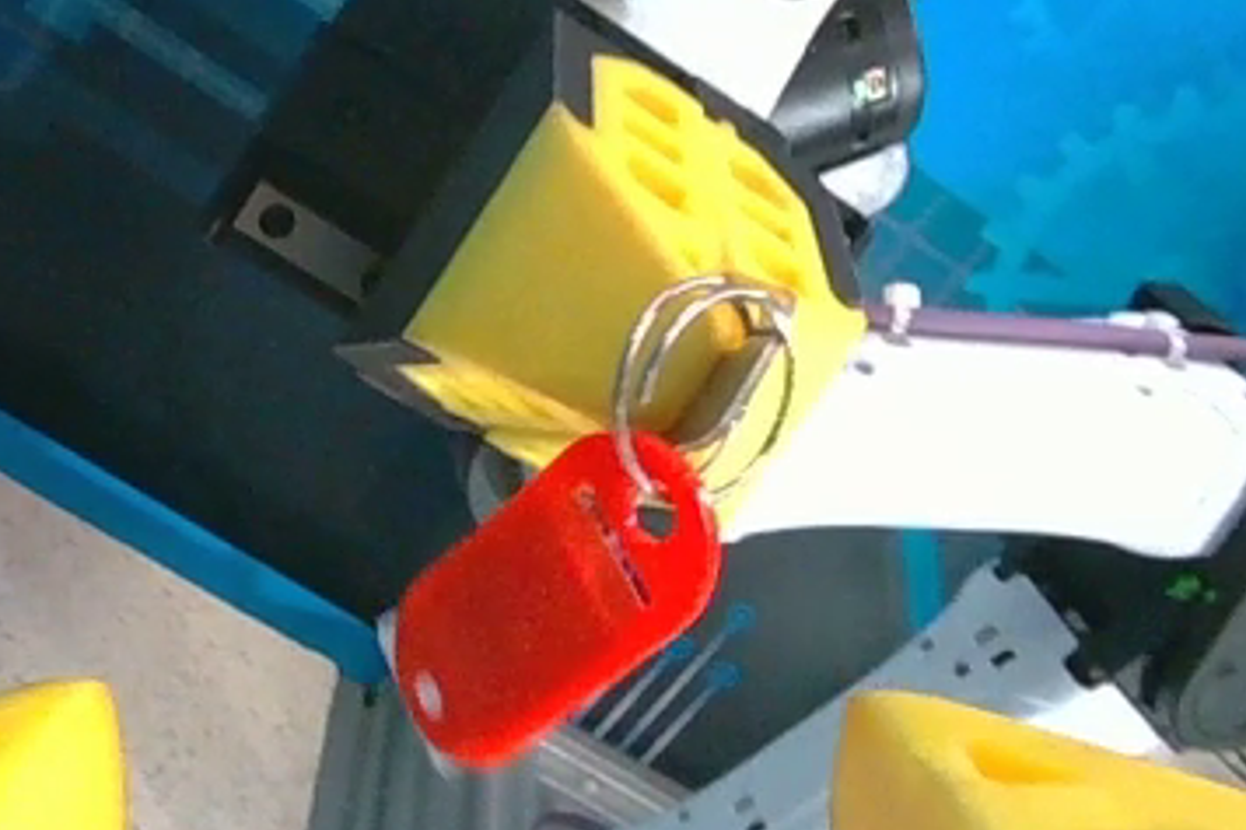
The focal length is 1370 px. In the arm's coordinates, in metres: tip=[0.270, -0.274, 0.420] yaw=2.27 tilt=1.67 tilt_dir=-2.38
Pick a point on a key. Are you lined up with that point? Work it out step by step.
Key: pixel (568, 586)
Going straight down, the gripper lands: below the image
Gap right in the image ≈ 0.015 m
Gap up in the image ≈ 0.042 m
Image right, in the arm's axes = (cos(yaw), sin(yaw)) = (cos(2.27), sin(2.27)) = (-0.644, 0.765)
Image up, in the arm's axes = (-sin(yaw), cos(yaw)) = (-0.765, -0.644)
Move = gap right × image right + gap up × image up = 0.015 × (-0.644, 0.765) + 0.042 × (-0.765, -0.644) = (-0.042, -0.016) m
Goal = tip + move = (0.270, -0.274) + (-0.042, -0.016) = (0.228, -0.290) m
Length of the move = √((-0.042)² + (-0.016)²) = 0.045 m
Lined up (within 0.02 m)? 0.045 ≥ 0.02, so no
